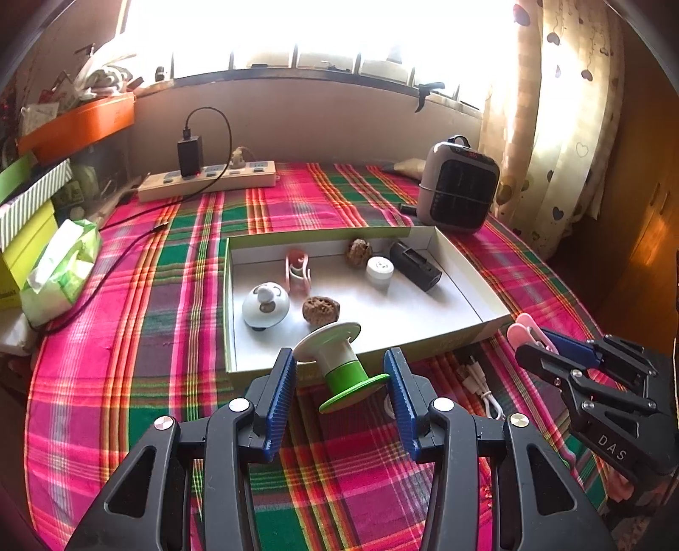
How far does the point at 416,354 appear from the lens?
0.619 ft

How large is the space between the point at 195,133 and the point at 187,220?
11.48 inches

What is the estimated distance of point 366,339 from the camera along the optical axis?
0.21 m

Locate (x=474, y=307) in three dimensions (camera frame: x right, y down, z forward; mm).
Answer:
(145, 21, 254)

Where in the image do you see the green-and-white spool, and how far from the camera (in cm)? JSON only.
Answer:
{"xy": [341, 367], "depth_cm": 10.4}

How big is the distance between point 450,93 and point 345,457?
0.77 meters

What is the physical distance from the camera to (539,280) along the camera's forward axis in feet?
1.08

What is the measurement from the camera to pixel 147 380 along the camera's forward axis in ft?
0.50

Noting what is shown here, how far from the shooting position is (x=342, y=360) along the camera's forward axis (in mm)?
105

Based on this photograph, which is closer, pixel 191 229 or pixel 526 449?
pixel 526 449

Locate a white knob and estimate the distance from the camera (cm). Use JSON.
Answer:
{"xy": [265, 304], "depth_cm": 19.7}

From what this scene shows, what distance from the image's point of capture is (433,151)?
0.31 meters

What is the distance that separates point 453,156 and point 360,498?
37.9 centimetres

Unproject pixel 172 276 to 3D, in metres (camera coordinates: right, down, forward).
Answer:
(-0.173, -0.012, 0.233)

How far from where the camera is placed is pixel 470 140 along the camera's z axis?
22.95 inches

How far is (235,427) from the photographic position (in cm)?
6.6

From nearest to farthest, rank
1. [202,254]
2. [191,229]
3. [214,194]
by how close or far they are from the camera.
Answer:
[202,254] → [191,229] → [214,194]

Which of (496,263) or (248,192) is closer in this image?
(496,263)

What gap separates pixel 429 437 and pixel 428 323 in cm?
17.6

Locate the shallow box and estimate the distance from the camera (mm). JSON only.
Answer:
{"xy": [475, 304], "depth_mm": 251}
